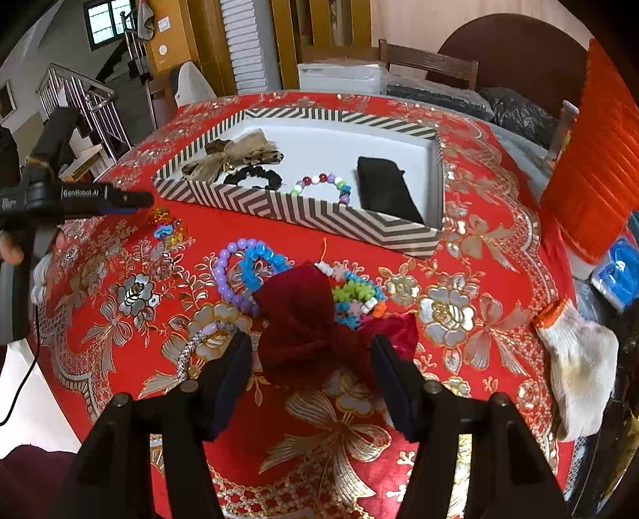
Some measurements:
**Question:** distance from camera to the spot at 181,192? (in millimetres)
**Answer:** 246 millimetres

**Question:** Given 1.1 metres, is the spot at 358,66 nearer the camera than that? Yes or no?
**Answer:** yes

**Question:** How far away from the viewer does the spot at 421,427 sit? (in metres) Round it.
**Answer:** 0.06 metres

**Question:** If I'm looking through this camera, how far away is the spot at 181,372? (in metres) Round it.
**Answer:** 0.14 metres

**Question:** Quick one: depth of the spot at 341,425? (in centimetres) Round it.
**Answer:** 12 centimetres

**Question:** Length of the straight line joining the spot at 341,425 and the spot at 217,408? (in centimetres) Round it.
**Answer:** 9 centimetres

